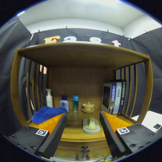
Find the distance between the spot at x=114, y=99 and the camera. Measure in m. It's about 0.392 metres away.
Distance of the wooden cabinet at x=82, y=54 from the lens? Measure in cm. It's 29.7 centimetres away.
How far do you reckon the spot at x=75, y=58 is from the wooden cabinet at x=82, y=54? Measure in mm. Straight line: 58 millimetres.
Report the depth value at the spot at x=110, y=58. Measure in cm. 32.6 centimetres, roughly.
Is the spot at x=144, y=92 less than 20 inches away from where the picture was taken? no
